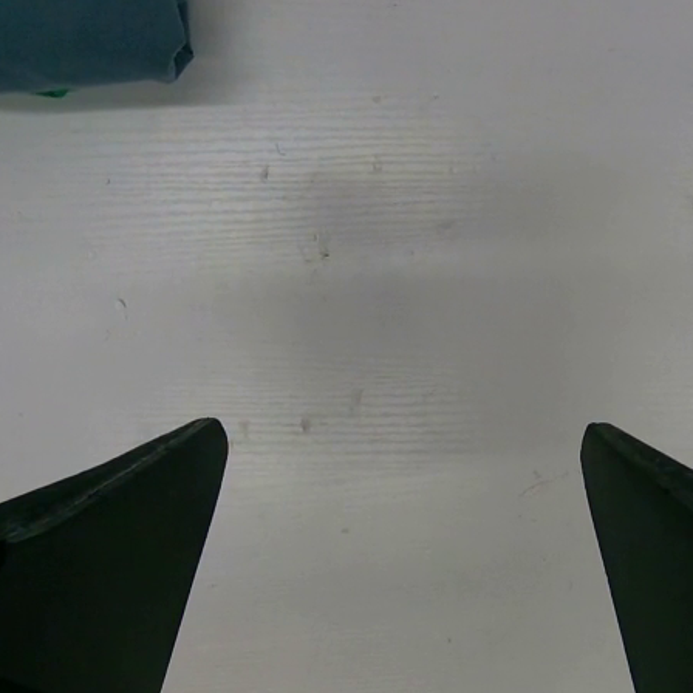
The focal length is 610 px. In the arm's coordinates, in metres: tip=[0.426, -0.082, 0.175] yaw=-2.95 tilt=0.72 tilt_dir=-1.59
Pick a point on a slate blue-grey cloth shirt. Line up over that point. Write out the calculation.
Slate blue-grey cloth shirt: pixel (10, 36)
Going straight down, the gripper lands at: (358, 339)
Offset right in the image ≈ -0.113 m
Offset up in the image ≈ 0.111 m
Image right, in the arm's axes = (cos(yaw), sin(yaw)) = (cos(-2.95), sin(-2.95)) = (-0.982, -0.190)
Image up, in the arm's axes = (-sin(yaw), cos(yaw)) = (0.190, -0.982)
Move = offset right × image right + offset up × image up = -0.113 × (-0.982, -0.190) + 0.111 × (0.190, -0.982) = (0.132, -0.088) m
Goal = tip + move = (0.426, -0.082) + (0.132, -0.088) = (0.558, -0.170) m
Distance to move = √(0.132² + (-0.088)²) = 0.159 m
Lined up to begin with (within 0.02 m)? 0.159 ≥ 0.02, so no
